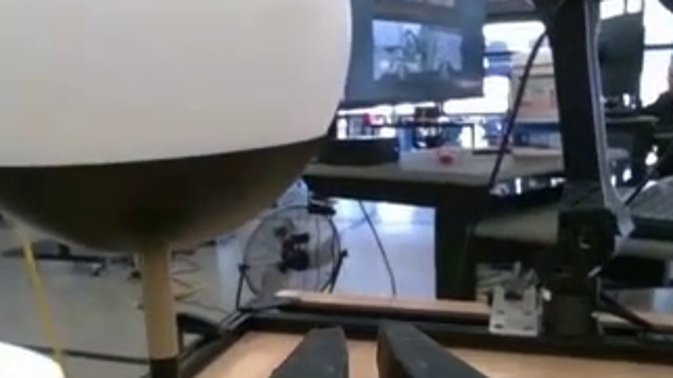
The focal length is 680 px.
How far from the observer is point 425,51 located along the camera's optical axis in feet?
4.931

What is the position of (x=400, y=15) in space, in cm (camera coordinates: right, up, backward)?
(12.7, 35.2, -141.5)

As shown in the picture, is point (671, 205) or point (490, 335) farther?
point (671, 205)

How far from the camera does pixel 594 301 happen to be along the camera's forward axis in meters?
0.725

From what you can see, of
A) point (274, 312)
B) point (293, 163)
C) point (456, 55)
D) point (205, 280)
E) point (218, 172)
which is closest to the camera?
point (218, 172)

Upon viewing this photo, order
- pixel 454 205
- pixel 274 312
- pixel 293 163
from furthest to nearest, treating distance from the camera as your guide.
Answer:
1. pixel 454 205
2. pixel 274 312
3. pixel 293 163

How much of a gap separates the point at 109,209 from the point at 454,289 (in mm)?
983

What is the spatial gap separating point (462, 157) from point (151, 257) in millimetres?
1125

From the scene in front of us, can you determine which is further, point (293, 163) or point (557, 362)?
point (557, 362)

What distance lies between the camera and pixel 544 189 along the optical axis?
119.7 cm

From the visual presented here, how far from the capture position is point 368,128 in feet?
4.505

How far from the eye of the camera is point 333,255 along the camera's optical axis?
3.638 metres

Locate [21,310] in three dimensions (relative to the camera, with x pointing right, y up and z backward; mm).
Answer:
(-1684, -648, -3485)

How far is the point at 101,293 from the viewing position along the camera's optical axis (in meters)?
3.755

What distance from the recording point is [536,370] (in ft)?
2.236

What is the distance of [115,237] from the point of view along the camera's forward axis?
0.930 ft

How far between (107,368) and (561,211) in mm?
2490

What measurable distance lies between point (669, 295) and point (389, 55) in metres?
0.698

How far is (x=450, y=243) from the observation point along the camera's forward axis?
120.4 centimetres

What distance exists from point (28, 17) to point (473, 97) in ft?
5.070

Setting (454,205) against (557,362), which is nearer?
(557,362)

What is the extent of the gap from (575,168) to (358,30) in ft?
2.232

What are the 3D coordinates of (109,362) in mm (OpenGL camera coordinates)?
(-965, -738, -2785)
